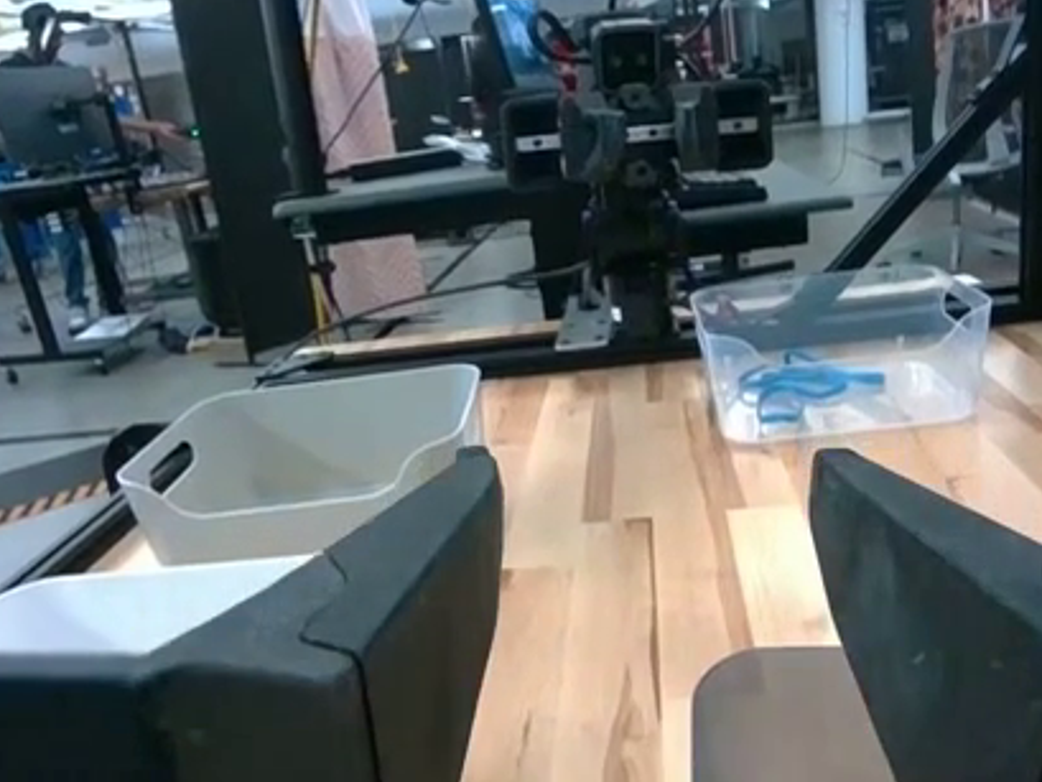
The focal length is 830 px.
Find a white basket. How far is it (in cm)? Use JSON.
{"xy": [304, 457], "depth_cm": 57.8}
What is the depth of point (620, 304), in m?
0.760
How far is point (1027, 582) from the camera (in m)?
0.069
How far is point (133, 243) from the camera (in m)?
5.292
